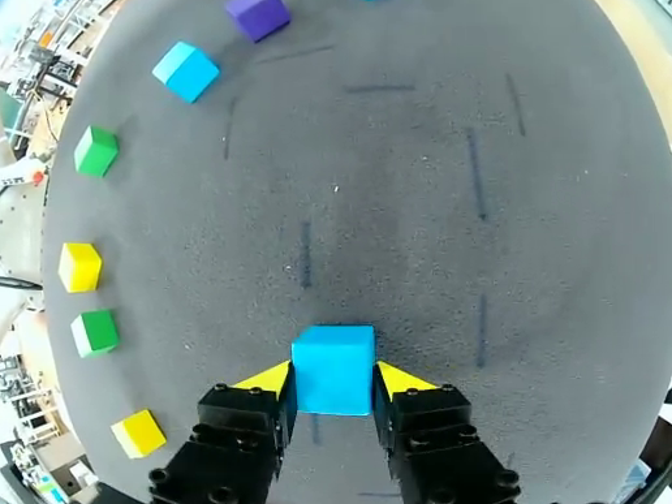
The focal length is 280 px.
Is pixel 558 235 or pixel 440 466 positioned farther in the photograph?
pixel 558 235

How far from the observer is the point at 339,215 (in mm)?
125

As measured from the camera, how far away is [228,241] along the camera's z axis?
13.7 centimetres

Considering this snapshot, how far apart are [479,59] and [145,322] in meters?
0.265

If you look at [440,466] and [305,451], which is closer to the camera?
[440,466]

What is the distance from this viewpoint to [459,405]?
6.0 centimetres

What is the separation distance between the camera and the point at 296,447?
0.125 metres

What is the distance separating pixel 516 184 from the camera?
4.24 inches

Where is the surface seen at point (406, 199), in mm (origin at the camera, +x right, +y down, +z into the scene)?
(31, -23, 119)

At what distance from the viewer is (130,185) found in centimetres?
15.9

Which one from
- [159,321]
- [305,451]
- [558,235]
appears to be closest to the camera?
[558,235]

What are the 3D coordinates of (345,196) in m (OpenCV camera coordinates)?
(0.004, -0.026, 0.125)

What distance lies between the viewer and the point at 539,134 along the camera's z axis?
4.11 inches

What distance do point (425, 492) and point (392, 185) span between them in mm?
115

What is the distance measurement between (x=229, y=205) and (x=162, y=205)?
56 millimetres

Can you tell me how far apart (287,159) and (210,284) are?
0.255ft

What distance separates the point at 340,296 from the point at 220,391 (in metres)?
0.070

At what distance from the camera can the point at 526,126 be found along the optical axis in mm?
106

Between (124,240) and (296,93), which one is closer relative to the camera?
(296,93)

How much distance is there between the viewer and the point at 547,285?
0.336ft

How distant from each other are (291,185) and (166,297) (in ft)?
0.341

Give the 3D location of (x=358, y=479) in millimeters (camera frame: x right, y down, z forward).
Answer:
(12, 130, 117)

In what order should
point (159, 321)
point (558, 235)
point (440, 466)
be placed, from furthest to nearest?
point (159, 321), point (558, 235), point (440, 466)
